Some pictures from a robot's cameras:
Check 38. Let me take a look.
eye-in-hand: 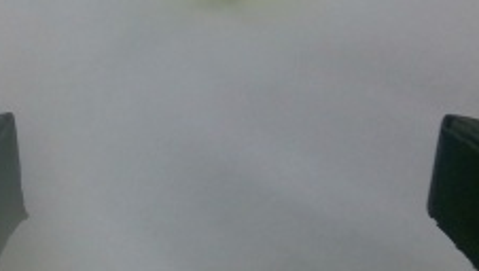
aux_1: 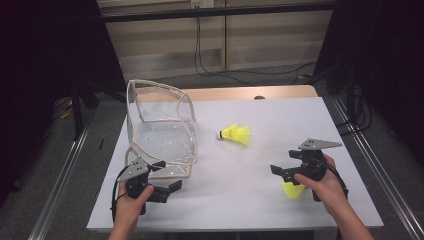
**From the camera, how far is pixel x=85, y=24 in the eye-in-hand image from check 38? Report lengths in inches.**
around 9.2 in

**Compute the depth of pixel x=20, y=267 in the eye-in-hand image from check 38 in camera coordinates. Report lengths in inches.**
around 6.5 in

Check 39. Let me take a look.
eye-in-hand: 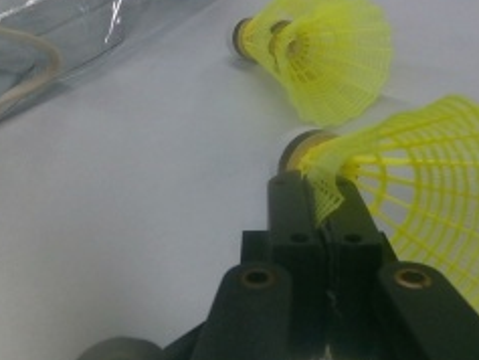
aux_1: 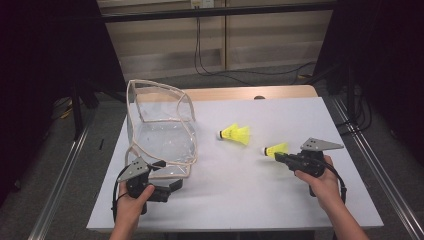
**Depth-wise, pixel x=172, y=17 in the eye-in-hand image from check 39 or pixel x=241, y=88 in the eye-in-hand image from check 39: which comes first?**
pixel x=241, y=88 in the eye-in-hand image from check 39

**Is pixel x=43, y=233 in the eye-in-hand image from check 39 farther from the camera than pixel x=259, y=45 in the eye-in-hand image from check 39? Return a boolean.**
false

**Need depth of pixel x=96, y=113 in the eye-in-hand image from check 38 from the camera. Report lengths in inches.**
around 7.9 in

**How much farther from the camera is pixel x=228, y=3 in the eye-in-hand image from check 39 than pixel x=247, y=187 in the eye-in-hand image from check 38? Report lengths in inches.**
7.7 in

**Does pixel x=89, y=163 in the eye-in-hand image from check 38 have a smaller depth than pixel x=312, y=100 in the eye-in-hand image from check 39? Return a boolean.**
true

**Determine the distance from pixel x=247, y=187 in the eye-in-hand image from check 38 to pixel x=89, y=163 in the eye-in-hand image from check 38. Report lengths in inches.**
around 2.6 in

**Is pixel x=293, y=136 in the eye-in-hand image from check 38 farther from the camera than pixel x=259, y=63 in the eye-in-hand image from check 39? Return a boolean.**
false

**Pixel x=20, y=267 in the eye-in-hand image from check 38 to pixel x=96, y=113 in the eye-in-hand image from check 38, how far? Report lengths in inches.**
around 2.8 in

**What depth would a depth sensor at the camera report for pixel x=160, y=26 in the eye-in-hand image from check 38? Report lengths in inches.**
around 8.9 in

